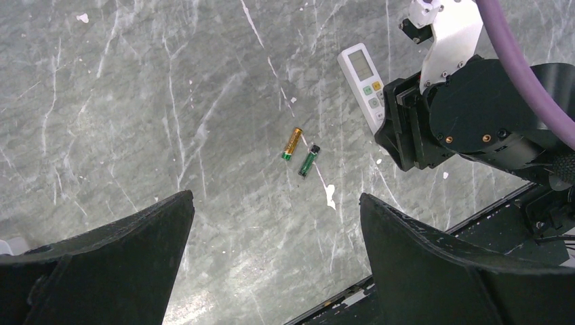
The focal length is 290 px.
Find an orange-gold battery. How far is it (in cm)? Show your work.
Pixel: (288, 152)
Edges: (284, 159), (299, 128)
Size in the image = √((299 − 284)² + (159 − 128)²) = 34 px
True size ≈ 4.3 cm
Depth = focal length × true size ÷ size in the image = 290 × 4.3 ÷ 34 = 36.7 cm
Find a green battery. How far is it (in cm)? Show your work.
Pixel: (314, 152)
Edges: (301, 175), (317, 146)
Size in the image = √((317 − 301)² + (175 − 146)²) = 33 px
True size ≈ 4.2 cm
Depth = focal length × true size ÷ size in the image = 290 × 4.2 ÷ 33 = 36.9 cm
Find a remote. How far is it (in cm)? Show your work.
Pixel: (354, 59)
Edges: (354, 94), (381, 81)
Size in the image = √((381 − 354)² + (94 − 81)²) = 30 px
True size ≈ 3.8 cm
Depth = focal length × true size ÷ size in the image = 290 × 3.8 ÷ 30 = 36.7 cm
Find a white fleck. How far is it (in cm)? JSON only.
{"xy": [83, 17], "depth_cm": 33.0}
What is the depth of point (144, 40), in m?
0.34
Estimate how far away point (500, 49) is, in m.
0.13
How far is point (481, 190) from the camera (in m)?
0.43
